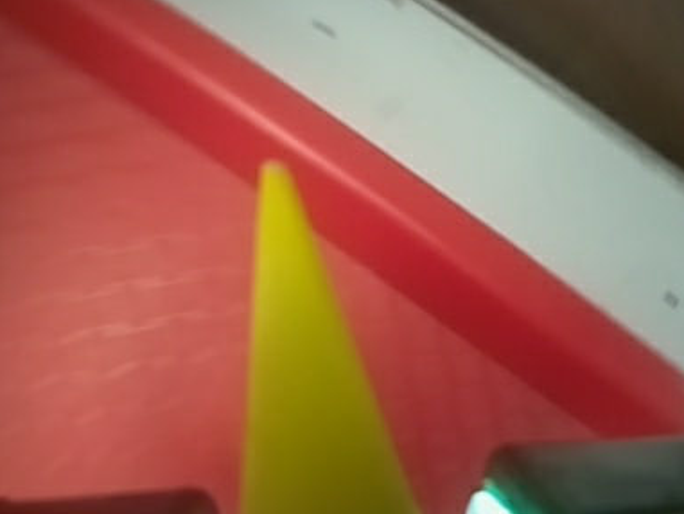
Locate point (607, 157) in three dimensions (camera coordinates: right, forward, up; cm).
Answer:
(6.2, 13.9, 2.4)

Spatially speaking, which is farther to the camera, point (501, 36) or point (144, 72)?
point (501, 36)

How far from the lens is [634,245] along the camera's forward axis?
5.34 inches

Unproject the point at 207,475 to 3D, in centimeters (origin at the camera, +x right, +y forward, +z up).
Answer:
(-2.7, 11.6, -4.4)

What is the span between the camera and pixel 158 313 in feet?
0.40

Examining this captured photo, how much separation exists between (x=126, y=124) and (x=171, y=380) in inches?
2.14

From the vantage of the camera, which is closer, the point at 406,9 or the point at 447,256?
the point at 447,256

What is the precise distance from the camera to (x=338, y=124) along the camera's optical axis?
11.5 centimetres

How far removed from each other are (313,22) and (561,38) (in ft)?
0.18

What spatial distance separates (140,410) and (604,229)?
0.359 ft

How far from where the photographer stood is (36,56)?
129 mm

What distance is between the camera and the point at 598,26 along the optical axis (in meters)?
0.13

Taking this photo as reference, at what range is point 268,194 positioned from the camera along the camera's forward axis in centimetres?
12.3

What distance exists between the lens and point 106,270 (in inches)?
4.80

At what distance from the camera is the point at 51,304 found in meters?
0.12

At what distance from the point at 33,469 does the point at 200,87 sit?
0.08m

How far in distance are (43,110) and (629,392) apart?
13.3 centimetres

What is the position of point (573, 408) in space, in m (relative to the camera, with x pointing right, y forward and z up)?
(0.050, 0.122, -0.032)

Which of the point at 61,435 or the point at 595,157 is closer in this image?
the point at 61,435

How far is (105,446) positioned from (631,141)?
0.14 metres

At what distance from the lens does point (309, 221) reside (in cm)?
12.5
